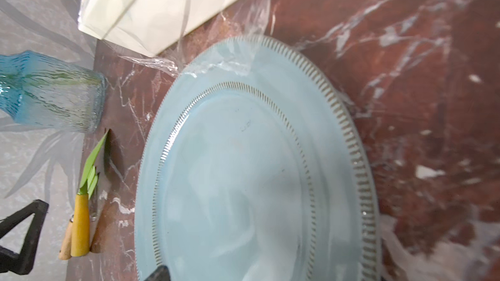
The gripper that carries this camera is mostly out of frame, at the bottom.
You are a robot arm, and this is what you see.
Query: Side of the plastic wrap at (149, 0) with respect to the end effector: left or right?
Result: left
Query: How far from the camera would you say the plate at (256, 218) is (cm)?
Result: 13.0
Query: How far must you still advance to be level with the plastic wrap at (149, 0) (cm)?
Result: 14.9
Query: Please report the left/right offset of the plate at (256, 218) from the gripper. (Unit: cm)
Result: 0.5 left
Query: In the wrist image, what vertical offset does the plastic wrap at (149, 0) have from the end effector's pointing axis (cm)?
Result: 11.4 up
